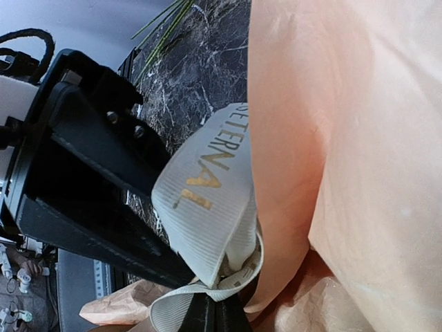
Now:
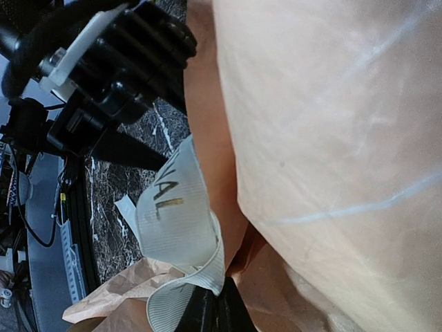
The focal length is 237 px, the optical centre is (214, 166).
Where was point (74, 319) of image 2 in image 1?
[92, 319]
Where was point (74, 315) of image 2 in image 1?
[92, 314]
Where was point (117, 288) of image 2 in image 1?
[143, 296]
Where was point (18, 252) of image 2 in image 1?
hidden
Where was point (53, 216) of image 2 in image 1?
hidden
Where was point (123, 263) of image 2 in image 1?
hidden
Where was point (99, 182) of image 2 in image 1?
hidden
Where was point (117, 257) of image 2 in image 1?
hidden
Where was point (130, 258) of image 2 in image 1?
hidden
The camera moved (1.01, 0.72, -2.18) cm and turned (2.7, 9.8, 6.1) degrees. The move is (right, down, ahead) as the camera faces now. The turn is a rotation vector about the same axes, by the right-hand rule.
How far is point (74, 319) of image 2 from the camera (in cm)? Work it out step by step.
Same point in image 1: (92, 319)
Lens distortion: too large to triangulate
Depth ≈ 11.8 cm
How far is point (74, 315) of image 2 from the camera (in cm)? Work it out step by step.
Same point in image 1: (92, 314)
Lens distortion: too large to triangulate
Depth ≈ 12.1 cm
